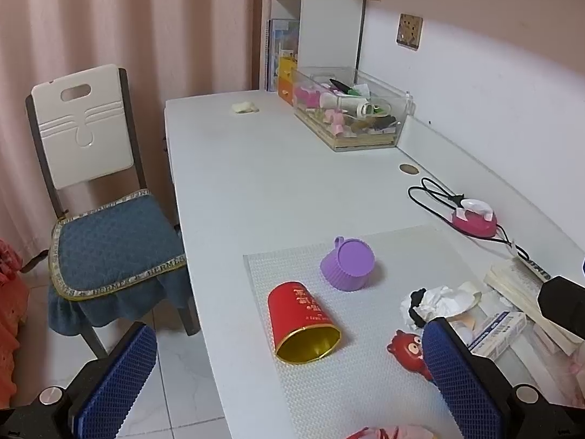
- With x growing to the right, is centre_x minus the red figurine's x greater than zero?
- No.
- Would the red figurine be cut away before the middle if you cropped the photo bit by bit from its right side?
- Yes.
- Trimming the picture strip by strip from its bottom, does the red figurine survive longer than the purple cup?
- No.
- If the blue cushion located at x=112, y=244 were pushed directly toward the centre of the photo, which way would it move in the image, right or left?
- Right.
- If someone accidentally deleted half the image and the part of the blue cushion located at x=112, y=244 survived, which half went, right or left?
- Right.
